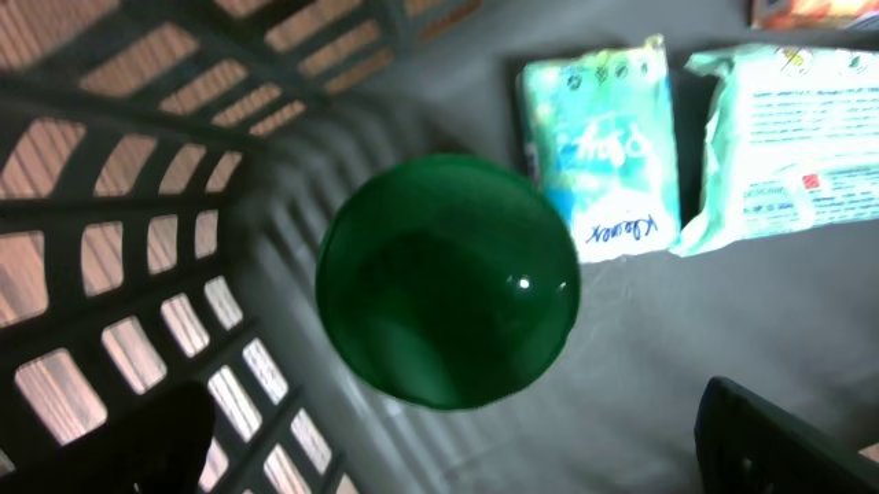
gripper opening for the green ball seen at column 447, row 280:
0.064 metres.
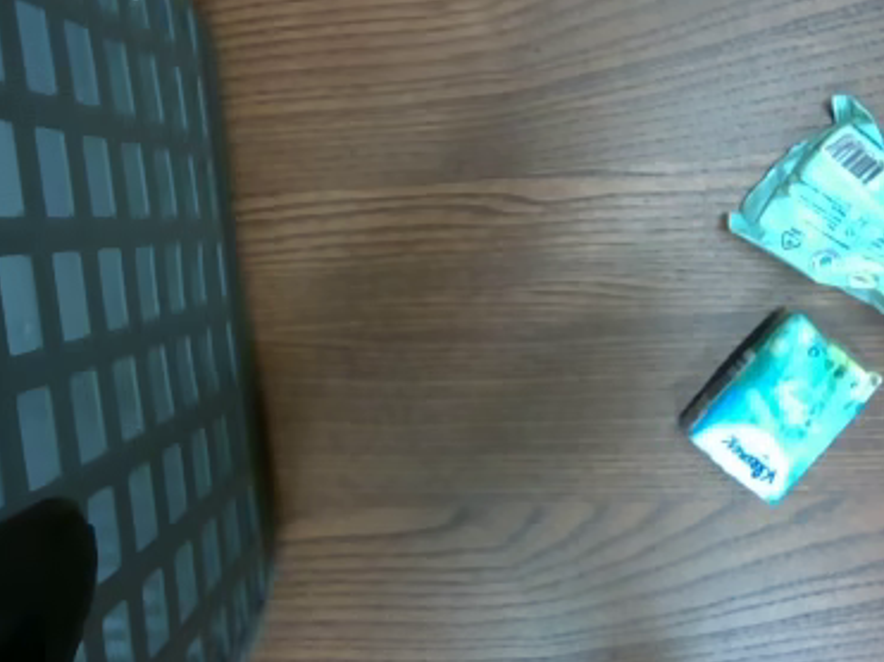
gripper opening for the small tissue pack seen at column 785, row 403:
0.075 metres.
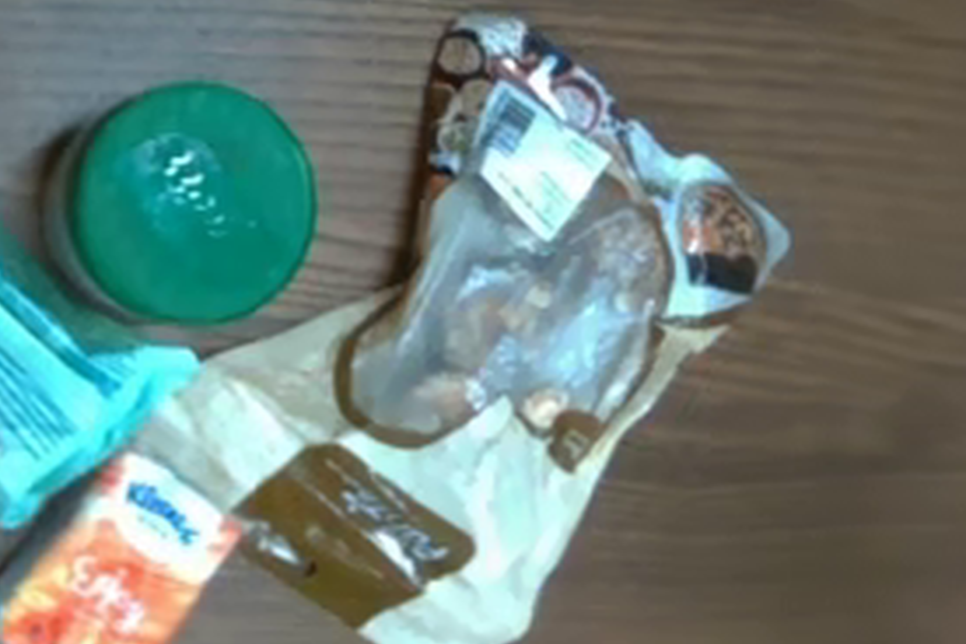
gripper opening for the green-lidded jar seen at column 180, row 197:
0.069 metres.
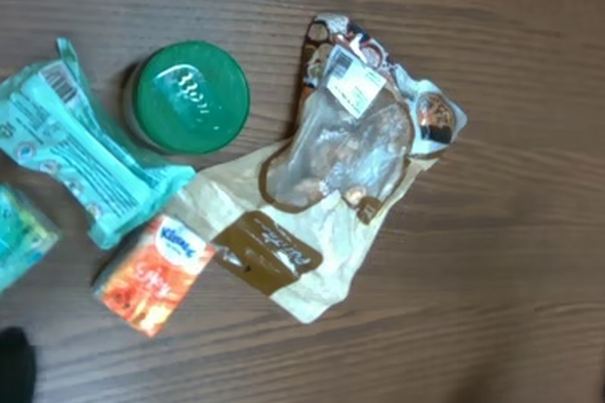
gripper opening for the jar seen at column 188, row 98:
0.066 metres.
